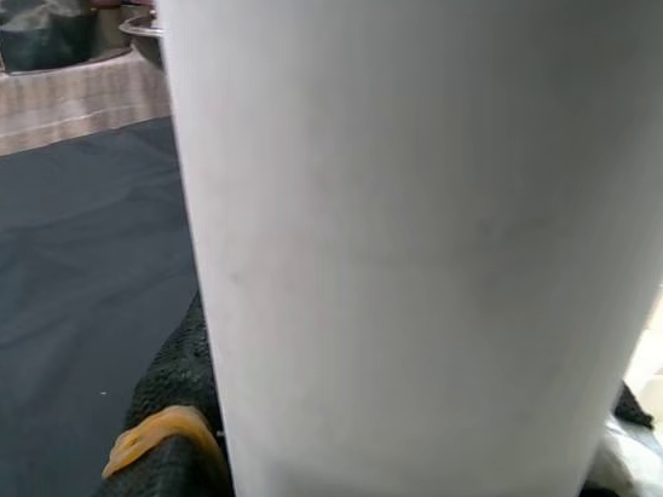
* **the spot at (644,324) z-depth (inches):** 2.4
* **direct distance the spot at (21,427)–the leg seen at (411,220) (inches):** 10.3
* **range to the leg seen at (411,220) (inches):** 1.8
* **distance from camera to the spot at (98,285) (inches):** 12.8
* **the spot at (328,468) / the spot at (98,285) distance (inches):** 12.1
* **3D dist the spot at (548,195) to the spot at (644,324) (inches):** 1.1
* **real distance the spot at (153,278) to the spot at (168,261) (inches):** 0.9
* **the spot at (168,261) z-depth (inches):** 13.8
